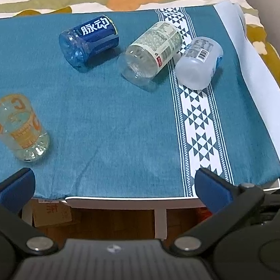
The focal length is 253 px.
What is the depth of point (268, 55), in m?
0.582
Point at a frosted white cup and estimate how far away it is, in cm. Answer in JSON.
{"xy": [199, 62], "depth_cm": 35.0}
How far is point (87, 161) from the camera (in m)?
0.332
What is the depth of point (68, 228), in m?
0.830
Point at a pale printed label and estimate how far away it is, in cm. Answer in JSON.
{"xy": [152, 55], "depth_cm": 36.1}
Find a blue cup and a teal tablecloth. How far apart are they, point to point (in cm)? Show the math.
Blue cup: at (89, 44), depth ≈ 38.9 cm
Teal tablecloth: at (109, 113), depth ≈ 37.4 cm
Difference across the image ≈ 11.4 cm
Depth difference = 38.9 - 37.4 = 1.5 cm
Straight-line distance = √(difference across the image² + depth difference²) = √(11.4² + 1.5²) = 11.5 cm
